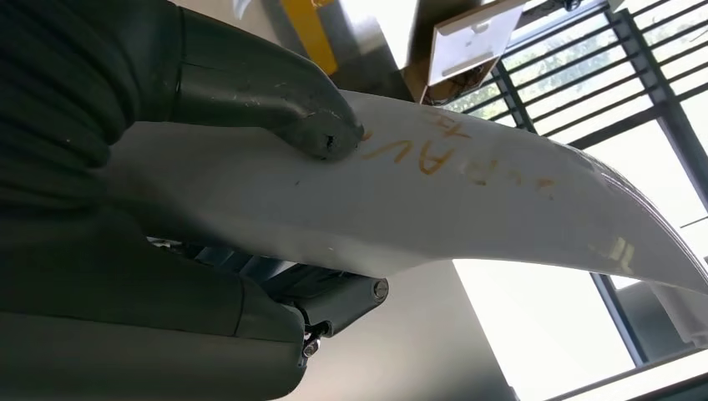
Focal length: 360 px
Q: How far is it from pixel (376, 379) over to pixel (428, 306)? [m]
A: approx. 0.56 m
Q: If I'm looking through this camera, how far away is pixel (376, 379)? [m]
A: approx. 2.19 m
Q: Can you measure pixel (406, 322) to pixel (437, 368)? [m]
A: approx. 0.37 m
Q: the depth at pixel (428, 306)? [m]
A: approx. 2.17 m
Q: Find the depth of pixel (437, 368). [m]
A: approx. 2.22 m
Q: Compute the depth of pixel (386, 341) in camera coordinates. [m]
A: approx. 2.17 m
